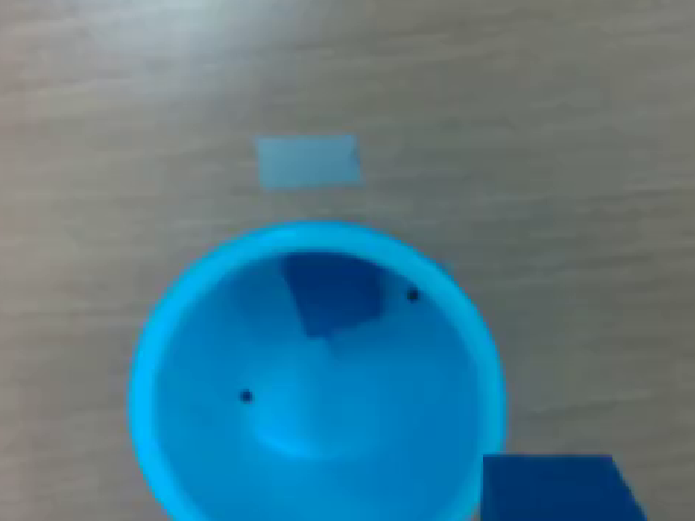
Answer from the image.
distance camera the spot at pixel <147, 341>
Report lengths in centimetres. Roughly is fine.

24 centimetres

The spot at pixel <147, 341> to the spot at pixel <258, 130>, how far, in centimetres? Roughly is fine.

9 centimetres

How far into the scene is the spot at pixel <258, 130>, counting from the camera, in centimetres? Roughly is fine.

30 centimetres

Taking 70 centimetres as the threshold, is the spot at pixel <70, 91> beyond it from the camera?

No

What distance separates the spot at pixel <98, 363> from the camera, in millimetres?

313 millimetres

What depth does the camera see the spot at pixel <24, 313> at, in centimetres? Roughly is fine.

31 centimetres

